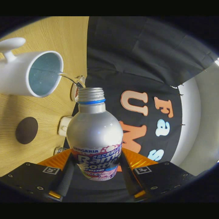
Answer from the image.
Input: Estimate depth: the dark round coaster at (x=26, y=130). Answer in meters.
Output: Maybe 0.195 meters.
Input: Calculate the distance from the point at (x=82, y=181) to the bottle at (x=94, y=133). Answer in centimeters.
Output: It's about 96.6 centimeters.
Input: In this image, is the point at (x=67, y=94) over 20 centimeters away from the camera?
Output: yes
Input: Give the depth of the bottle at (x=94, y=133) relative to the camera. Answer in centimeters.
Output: Approximately 9.0 centimeters.
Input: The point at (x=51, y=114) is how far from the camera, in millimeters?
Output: Somewhere near 352 millimeters.
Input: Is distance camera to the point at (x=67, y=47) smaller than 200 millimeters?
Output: no
